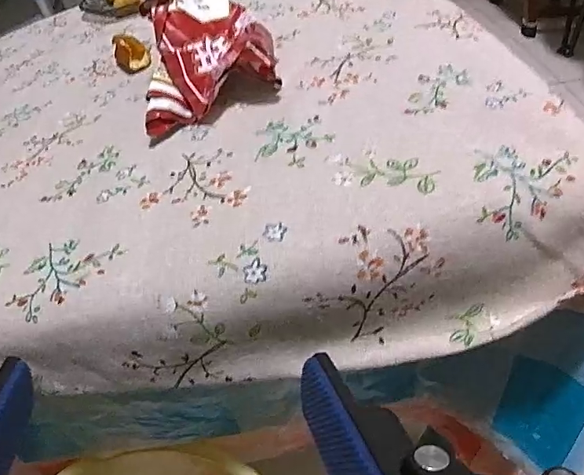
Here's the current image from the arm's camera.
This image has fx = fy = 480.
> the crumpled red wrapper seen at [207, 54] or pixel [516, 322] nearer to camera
Going with pixel [516, 322].
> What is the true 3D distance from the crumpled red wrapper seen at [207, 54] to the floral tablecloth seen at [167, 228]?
I get 143mm.
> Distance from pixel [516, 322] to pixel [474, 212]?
Around 52mm.
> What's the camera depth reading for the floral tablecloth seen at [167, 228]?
202mm.
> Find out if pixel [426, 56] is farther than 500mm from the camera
nope
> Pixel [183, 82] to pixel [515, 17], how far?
Around 1309mm.
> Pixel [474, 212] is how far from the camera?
177mm from the camera.
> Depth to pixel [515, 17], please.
It's 1207mm away.
